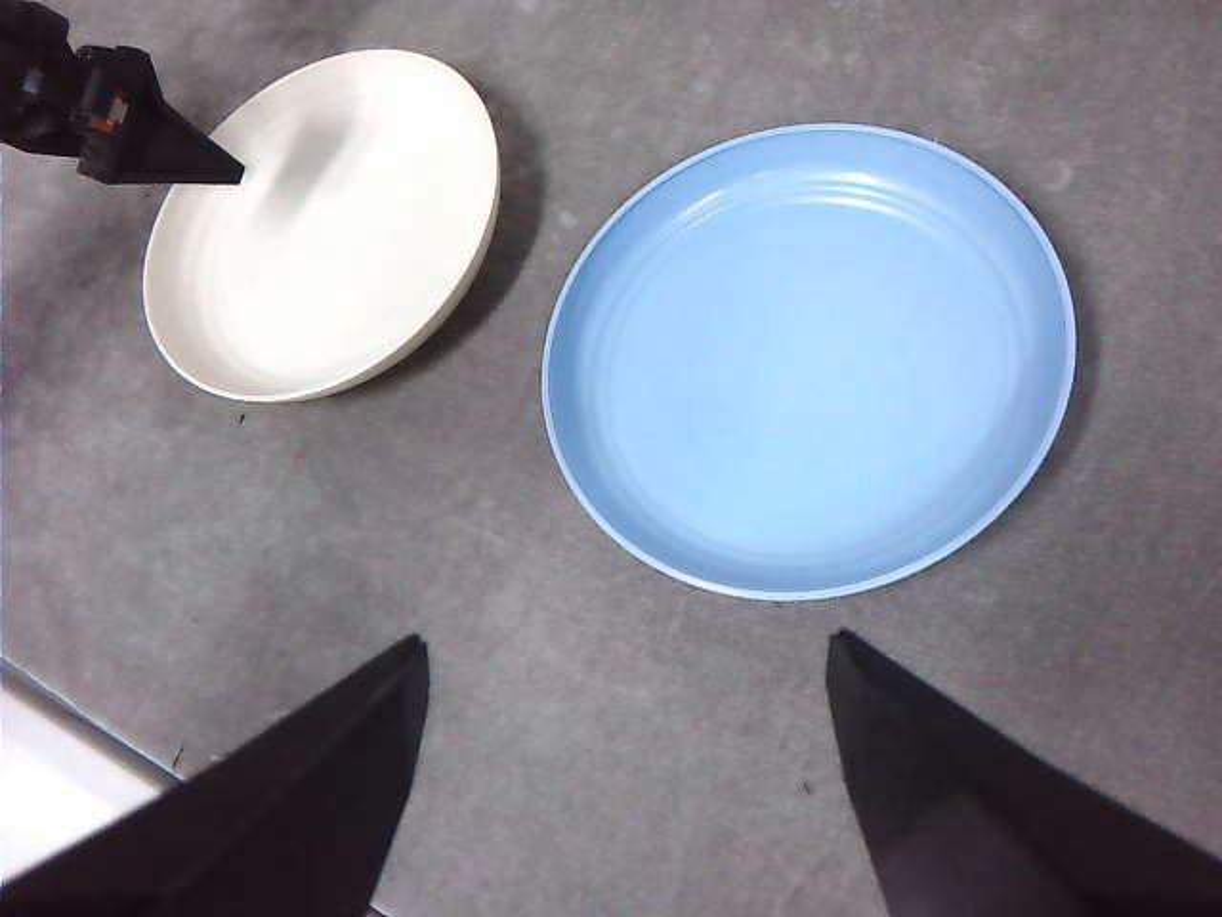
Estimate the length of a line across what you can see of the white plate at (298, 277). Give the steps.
Physical span ≈ 19.7 cm
Edge pixels: (182, 373), (468, 86)
Apparent span = √((468 − 182)² + (373 − 86)²) = 405 px
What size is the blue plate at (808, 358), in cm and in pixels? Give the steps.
Physical span ≈ 20.0 cm
Edge pixels: (545, 362), (1074, 362)
Apparent span = 1074 − 545 = 529 px
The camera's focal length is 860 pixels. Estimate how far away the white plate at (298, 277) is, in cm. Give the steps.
Distance = focal length × physical span / apparent span = 860 × 19.7 / 405 = 41.8 cm
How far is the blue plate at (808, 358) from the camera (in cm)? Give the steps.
Distance = focal length × physical span / apparent span = 860 × 20.0 / 529 = 32.5 cm
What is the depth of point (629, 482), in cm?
34.9
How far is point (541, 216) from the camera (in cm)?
42.1
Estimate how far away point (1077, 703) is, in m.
0.285
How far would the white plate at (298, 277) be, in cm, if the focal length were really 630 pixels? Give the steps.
Distance = focal length × physical span / apparent span = 630 × 19.7 / 405 = 30.6 cm
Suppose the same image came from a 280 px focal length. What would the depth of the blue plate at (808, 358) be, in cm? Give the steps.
Distance = focal length × physical span / apparent span = 280 × 20.0 / 529 = 10.6 cm
